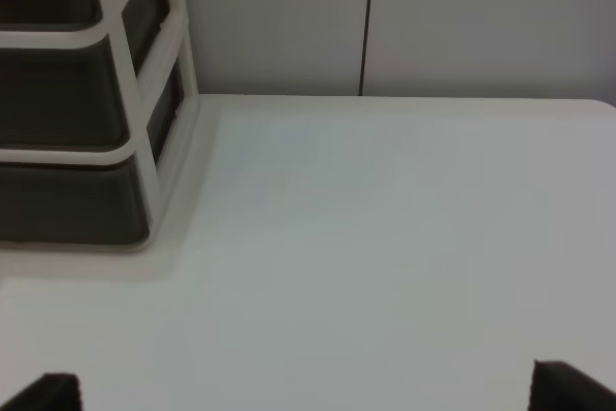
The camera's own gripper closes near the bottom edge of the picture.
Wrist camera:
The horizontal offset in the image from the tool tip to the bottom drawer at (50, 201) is 16.3 cm left.
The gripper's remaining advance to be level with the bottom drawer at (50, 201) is 33.4 cm.
